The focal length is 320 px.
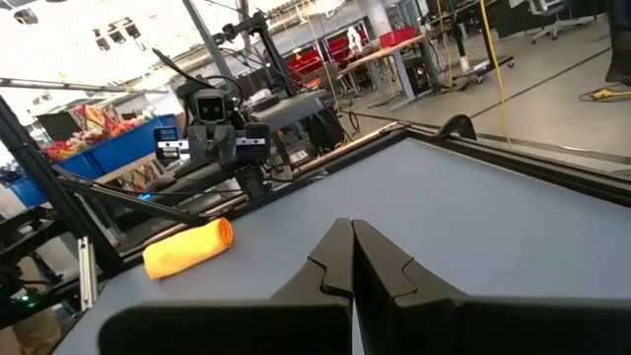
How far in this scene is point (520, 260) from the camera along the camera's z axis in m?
0.307

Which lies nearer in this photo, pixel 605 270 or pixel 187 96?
pixel 605 270

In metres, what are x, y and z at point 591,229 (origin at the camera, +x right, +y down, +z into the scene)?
(0.262, 0.048, 0.306)

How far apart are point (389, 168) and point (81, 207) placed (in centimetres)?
64.7

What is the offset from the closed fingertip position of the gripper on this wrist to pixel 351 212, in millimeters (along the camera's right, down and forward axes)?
(44, 38, 433)

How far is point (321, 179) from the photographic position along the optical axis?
30.00 inches

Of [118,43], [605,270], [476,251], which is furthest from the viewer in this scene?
[118,43]

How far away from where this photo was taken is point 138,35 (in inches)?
135.52

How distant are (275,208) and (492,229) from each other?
1.481 feet

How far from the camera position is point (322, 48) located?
395.9cm

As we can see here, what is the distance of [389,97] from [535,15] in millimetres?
2202

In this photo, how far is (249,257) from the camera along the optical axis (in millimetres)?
538

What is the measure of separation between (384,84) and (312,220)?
12.677 ft

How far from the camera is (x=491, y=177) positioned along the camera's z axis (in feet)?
1.522

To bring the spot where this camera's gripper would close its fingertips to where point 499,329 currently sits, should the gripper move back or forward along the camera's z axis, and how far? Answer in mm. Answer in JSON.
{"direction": "back", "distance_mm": 74}

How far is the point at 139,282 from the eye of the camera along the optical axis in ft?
2.082

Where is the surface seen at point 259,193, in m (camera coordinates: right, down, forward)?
(-0.135, 0.034, 0.735)

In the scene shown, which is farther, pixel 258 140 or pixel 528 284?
pixel 258 140

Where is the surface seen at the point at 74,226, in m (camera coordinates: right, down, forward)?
(-0.501, 0.097, 0.651)

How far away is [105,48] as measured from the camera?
11.105ft

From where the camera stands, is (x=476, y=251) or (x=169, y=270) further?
(x=169, y=270)

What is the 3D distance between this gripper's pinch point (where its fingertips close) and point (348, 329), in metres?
0.073

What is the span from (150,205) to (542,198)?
27.58 inches

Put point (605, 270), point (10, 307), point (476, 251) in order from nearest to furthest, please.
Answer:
point (605, 270) → point (476, 251) → point (10, 307)

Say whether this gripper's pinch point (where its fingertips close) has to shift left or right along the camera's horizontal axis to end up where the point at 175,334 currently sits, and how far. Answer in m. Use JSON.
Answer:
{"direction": "left", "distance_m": 0.027}

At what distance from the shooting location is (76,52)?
3325mm

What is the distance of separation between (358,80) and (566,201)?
4.198 m
